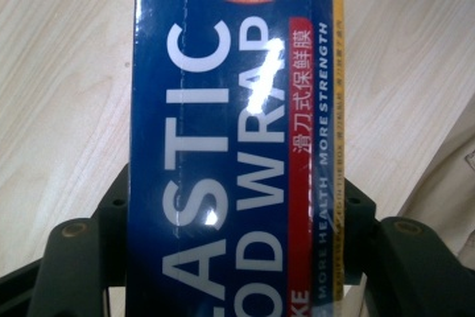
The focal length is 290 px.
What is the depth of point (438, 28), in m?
0.216
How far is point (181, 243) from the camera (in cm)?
6.8
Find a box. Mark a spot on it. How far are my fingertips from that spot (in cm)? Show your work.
Where the fingertips would meet: pixel (221, 177), depth ≈ 11.4 cm
Box: pixel (234, 144), depth ≈ 6.7 cm
Ahead = object depth − fingertip depth = 6.7 − 11.4 = -4.7 cm
Right of the fingertips ≈ -0.1 cm
Down from the fingertips ≈ -1.1 cm
Total distance = √(ahead² + right² + down²) = √((-4.7)² + (-0.1)² + (-1.1)²) = 4.8 cm
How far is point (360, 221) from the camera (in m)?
0.077
